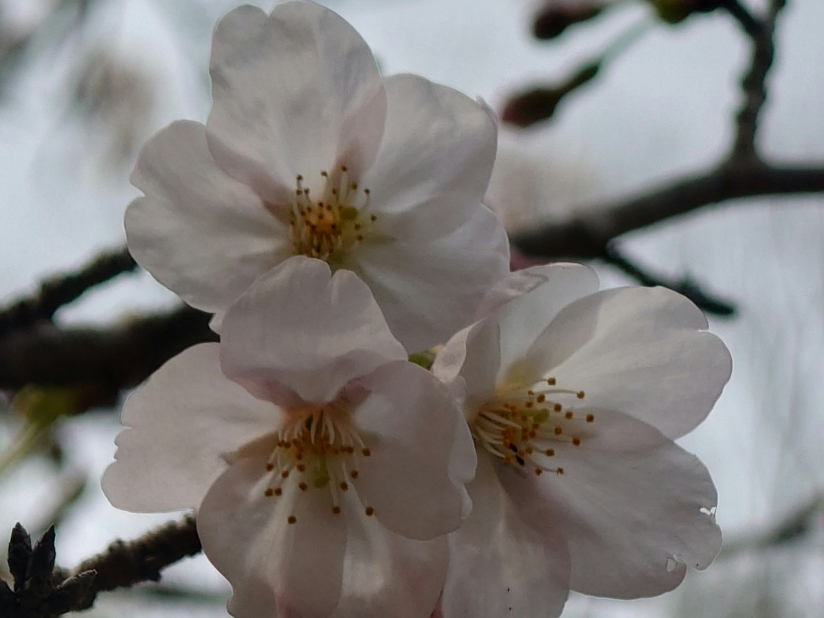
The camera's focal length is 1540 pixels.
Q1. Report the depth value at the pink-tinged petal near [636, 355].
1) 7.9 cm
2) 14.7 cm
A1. 2) 14.7 cm

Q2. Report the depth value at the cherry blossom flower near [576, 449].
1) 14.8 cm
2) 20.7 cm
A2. 1) 14.8 cm

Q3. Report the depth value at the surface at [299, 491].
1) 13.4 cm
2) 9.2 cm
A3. 1) 13.4 cm

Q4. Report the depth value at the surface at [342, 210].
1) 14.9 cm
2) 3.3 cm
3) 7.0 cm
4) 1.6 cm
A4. 1) 14.9 cm

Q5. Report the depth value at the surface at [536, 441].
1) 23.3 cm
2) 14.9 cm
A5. 2) 14.9 cm

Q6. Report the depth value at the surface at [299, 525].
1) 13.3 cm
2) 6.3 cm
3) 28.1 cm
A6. 1) 13.3 cm

